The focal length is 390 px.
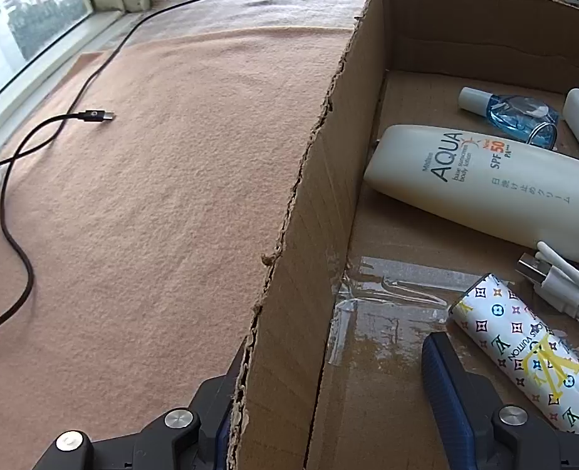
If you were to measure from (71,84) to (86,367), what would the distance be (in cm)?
31.7

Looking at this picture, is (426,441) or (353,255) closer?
(426,441)

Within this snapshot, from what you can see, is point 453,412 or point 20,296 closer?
point 453,412

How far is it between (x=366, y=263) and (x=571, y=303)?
0.261 feet

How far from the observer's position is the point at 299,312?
0.327 feet

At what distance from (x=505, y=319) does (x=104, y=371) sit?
0.158 metres

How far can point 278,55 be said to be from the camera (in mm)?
271

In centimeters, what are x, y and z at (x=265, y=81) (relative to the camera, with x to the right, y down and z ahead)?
(-1.9, -10.4, 24.9)

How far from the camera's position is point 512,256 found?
5.33 inches

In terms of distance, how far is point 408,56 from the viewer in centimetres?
21.5

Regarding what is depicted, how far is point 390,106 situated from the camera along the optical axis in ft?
0.655

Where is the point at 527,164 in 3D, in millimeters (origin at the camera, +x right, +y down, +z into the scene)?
(92, -28, 128)

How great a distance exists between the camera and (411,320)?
0.129 meters

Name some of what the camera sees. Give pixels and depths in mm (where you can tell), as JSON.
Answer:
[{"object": "patterned power bank", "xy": [541, 355], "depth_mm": 98}, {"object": "peach blanket", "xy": [134, 204], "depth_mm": 201}, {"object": "white sunscreen bottle", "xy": [516, 198], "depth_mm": 126}, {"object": "open cardboard box", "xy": [291, 229], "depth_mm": 92}, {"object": "black cable", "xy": [5, 196]}, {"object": "small blue bottle", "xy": [510, 114], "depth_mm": 166}]

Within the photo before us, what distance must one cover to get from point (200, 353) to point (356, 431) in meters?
0.066

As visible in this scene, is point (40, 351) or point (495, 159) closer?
point (495, 159)

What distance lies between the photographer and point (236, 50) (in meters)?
0.290

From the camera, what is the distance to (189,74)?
27.9 centimetres
